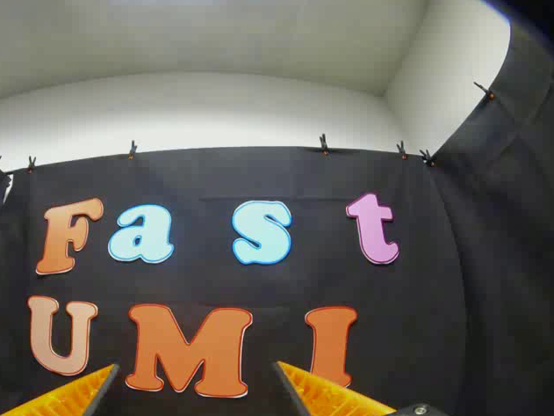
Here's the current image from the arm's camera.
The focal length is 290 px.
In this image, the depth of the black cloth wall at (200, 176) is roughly 101.3 cm.
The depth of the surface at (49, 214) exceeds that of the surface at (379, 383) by 26.2 cm.
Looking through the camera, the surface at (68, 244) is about 82.5 cm away.
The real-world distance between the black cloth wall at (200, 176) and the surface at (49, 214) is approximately 65.2 cm.
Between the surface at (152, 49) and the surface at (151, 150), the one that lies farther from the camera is the surface at (152, 49).
